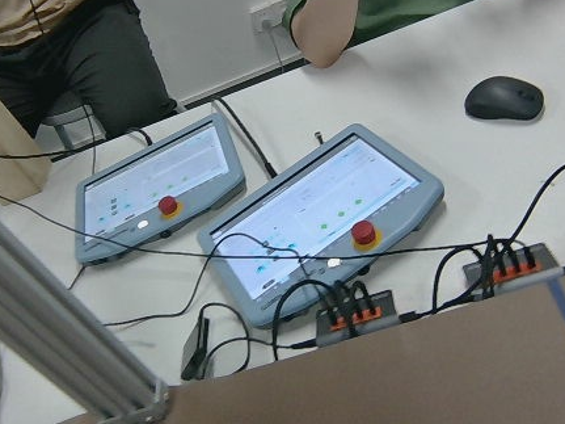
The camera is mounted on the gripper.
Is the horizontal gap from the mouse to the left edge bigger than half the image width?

yes

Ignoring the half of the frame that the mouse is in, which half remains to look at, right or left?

left

